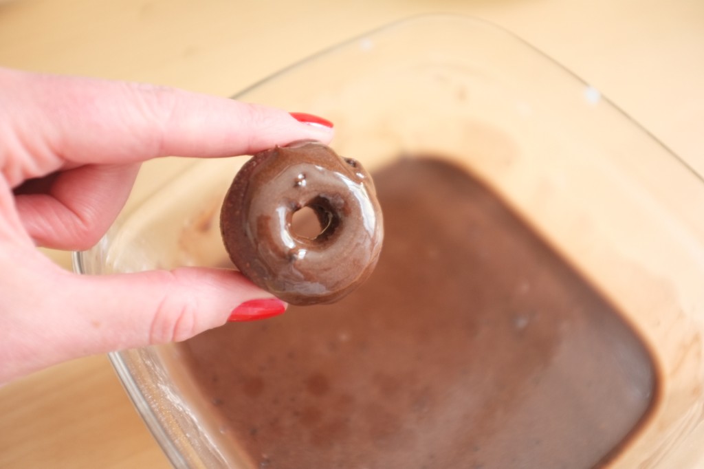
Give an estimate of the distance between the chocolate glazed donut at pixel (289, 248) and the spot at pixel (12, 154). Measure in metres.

0.075

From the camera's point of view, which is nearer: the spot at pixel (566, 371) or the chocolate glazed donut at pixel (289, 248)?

chocolate glazed donut at pixel (289, 248)

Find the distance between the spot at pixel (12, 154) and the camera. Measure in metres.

0.241

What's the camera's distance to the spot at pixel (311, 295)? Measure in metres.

0.261

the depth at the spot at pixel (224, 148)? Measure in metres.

0.265

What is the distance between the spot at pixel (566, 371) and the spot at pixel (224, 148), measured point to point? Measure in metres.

0.155

